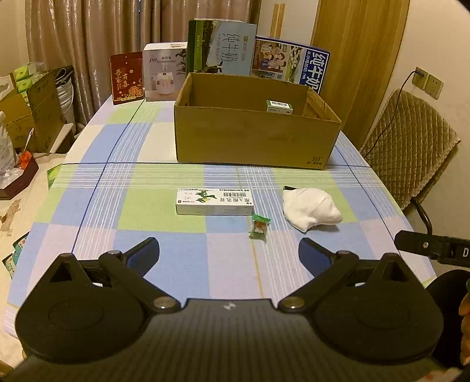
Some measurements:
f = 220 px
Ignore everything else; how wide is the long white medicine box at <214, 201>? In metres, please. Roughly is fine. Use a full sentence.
To fit around the long white medicine box at <214, 201>, the fingers should spread 0.04 metres.
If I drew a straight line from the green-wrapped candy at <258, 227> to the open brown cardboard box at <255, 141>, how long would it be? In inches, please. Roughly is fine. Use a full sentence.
Between the green-wrapped candy at <258, 227> and the open brown cardboard box at <255, 141>, the distance is 7 inches.
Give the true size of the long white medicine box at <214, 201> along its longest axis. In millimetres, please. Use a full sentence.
Taking its longest dimension, the long white medicine box at <214, 201> measures about 125 millimetres.
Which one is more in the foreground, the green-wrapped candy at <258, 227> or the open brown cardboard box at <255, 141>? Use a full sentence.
For the green-wrapped candy at <258, 227> versus the open brown cardboard box at <255, 141>, closer to the camera is the green-wrapped candy.
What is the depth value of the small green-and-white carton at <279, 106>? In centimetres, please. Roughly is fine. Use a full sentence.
From where the picture was taken, the small green-and-white carton at <279, 106> is about 43 centimetres away.
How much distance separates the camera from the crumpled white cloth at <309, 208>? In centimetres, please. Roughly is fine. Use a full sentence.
The crumpled white cloth at <309, 208> lies at roughly 34 centimetres from the camera.
